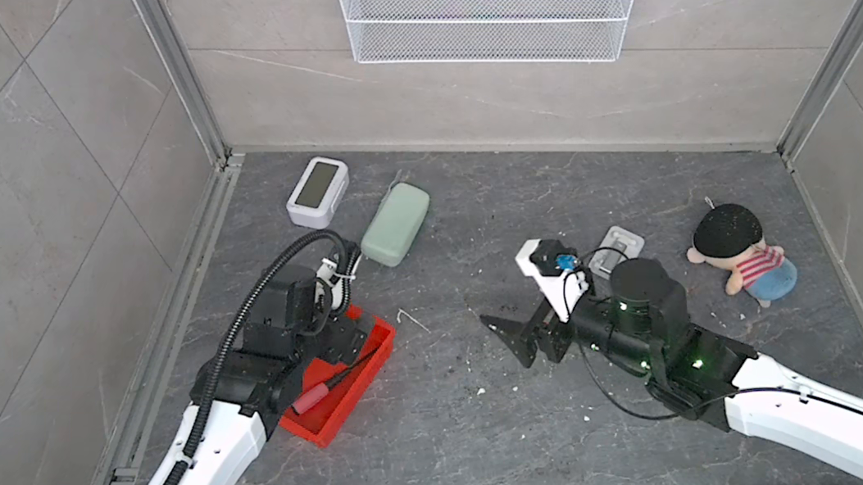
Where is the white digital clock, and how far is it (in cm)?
(321, 187), 111.6 cm
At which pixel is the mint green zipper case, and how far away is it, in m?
(388, 239), 1.047 m
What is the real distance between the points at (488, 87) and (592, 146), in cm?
27.0
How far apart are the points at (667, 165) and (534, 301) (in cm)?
43.3
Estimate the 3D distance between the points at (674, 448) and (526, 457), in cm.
21.3
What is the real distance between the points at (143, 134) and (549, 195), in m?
0.73
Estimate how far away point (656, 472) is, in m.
0.84
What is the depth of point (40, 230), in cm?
76.9
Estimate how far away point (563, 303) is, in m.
0.67
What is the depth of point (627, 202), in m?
1.15
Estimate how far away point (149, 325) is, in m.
1.04
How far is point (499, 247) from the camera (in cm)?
108.2
